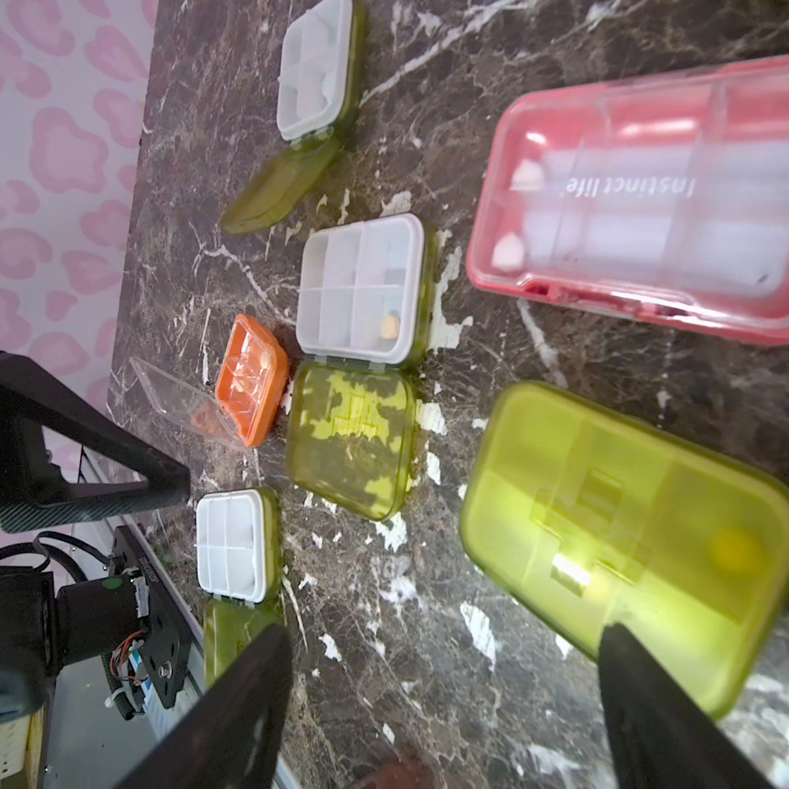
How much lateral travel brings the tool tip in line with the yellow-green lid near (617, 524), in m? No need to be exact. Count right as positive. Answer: 0.05
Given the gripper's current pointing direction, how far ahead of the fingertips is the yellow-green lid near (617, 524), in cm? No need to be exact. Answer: 4
